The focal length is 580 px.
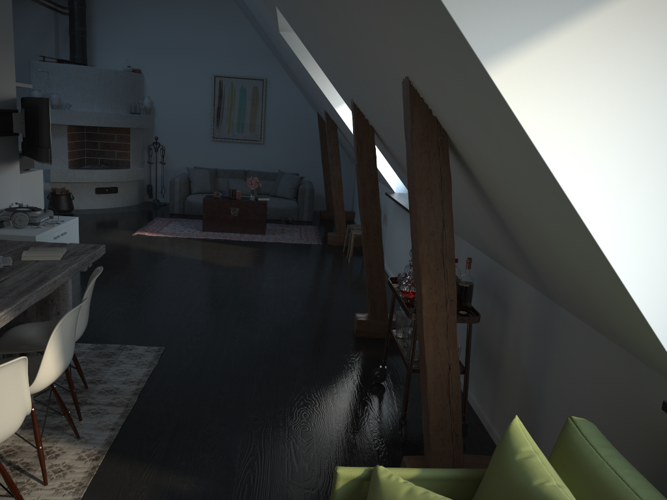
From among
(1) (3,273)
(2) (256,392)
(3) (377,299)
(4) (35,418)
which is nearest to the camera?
(4) (35,418)

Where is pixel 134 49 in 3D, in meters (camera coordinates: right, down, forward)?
(-3.56, -3.59, 10.34)

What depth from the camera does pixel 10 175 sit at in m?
5.90

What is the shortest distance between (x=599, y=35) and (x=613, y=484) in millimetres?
1163

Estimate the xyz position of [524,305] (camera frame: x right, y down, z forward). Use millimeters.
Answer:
(972, 284, 2946)

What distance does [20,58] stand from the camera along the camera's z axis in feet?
33.0

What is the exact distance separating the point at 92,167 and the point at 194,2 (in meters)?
3.42

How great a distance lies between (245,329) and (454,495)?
3010mm

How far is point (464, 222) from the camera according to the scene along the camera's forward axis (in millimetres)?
3446

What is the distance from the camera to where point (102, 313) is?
4.81 metres

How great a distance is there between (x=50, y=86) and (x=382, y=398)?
8.07 meters

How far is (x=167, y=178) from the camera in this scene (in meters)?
10.9

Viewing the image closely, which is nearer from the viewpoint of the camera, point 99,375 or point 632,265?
point 632,265

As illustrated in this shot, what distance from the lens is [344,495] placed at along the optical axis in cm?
183

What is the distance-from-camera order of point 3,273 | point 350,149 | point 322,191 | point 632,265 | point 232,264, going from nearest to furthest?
point 632,265, point 3,273, point 232,264, point 350,149, point 322,191

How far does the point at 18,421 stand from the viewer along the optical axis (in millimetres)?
2157

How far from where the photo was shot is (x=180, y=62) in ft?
34.3

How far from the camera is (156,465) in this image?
2.79 meters

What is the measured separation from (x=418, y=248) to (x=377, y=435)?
4.35ft

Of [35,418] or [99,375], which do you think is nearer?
[35,418]

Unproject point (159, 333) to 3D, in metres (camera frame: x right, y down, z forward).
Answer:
(-1.34, 0.65, 4.46)

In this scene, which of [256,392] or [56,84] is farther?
[56,84]

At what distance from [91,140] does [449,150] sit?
909cm
